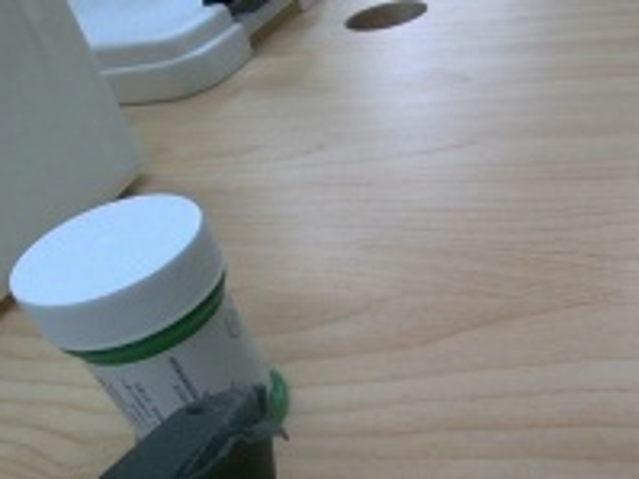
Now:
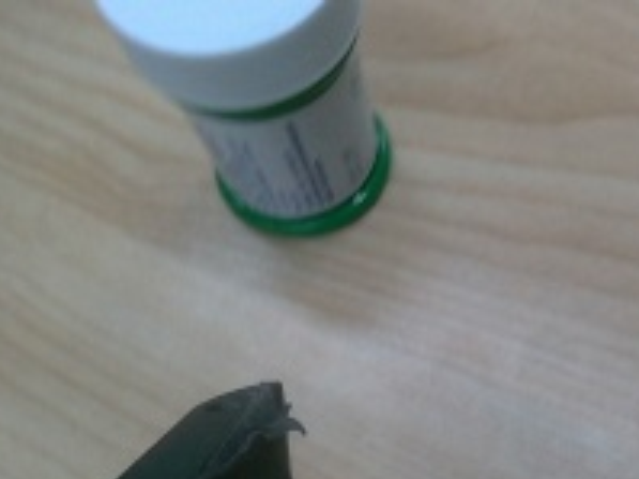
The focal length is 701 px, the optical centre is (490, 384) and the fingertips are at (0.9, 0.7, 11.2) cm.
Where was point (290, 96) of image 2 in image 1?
[167, 327]
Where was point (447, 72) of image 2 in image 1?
[335, 330]
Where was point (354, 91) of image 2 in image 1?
[234, 334]
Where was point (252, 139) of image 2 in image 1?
[142, 378]
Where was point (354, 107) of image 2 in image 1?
[236, 347]
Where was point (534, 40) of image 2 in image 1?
[404, 294]
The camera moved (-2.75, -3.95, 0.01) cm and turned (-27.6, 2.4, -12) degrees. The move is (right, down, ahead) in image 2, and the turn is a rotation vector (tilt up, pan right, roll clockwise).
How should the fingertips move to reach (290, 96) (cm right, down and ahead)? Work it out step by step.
Match in image 1: (167, 327)
Lens distortion: small
Without the rotation = (167, 327) rotated by (27.6, -2.4, 12) degrees = (122, -156)
Shift in y = -156 - 96 = -252 px
Pixels from centre = -156 - 384 = -540 px
Depth = (focal length * move down - pixels from centre * move ahead) / shift = (701 * (-3.95) - (-540) * 0.01) / (-252) = (-2768.95 - (-5.4)) / (-252) = -2763.55 / (-252) = 11.0 cm
Right of the camera = (x - centre x) * depth / focal length = (290 - 490) * 11.0 / 701 = -3.1 cm
Down from the camera = (y - centre y) * depth / focal length = (96 - 384) * 11.0 / 701 = -4.5 cm
Offset = (right, down, depth) - fingertips = (-3.1, -4.5, 11.0) - (0.9, 0.7, 11.2) = (-4.0, -5.2, -0.2) cm
Between the fingers? no
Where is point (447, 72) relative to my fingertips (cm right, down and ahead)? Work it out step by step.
Match in image 1: (335, 330)
Lens distortion: small
Without the rotation = (335, 330) rotated by (27.6, -2.4, 12) degrees = (329, -99)
Shift in y = -99 - 72 = -171 px
Pixels from centre = -99 - 384 = -483 px
Depth = (focal length * move down - pixels from centre * move ahead) / shift = (701 * (-3.95) - (-483) * 0.01) / (-171) = (-2768.95 - (-4.83)) / (-171) = -2764.12 / (-171) = 16.2 cm
Right of the camera = (x - centre x) * depth / focal length = (447 - 490) * 16.2 / 701 = -1.0 cm
Down from the camera = (y - centre y) * depth / focal length = (72 - 384) * 16.2 / 701 = -7.2 cm
Offset = (right, down, depth) - fingertips = (-1.0, -7.2, 16.2) - (0.9, 0.7, 11.2) = (-1.9, -7.9, 5.0) cm
Between the fingers? no
